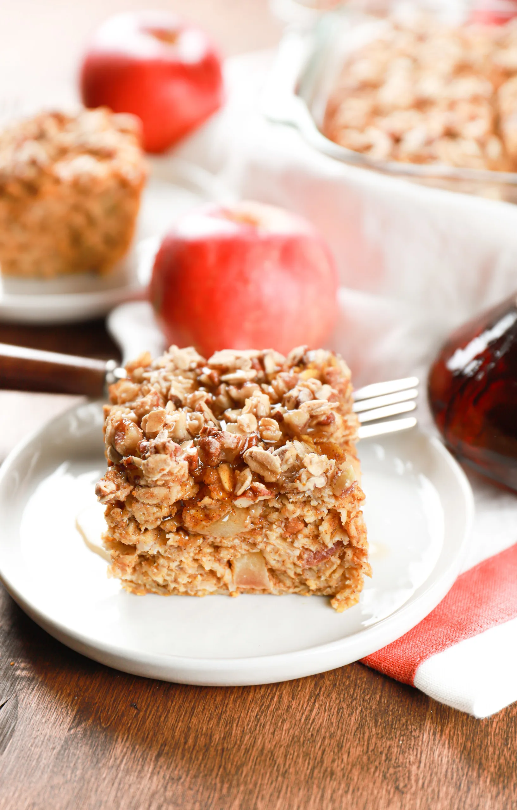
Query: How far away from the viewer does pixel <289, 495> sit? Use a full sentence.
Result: Pixel <289, 495> lies at roughly 31.4 centimeters from the camera.
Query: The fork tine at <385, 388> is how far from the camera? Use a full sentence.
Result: The camera's distance to the fork tine at <385, 388> comes out to 38.2 centimeters.
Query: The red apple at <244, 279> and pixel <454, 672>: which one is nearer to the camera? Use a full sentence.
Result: Of the red apple at <244, 279> and pixel <454, 672>, the shallower in depth is pixel <454, 672>.
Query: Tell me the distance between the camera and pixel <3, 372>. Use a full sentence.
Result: The distance between the lens and pixel <3, 372> is 36.4 centimeters.
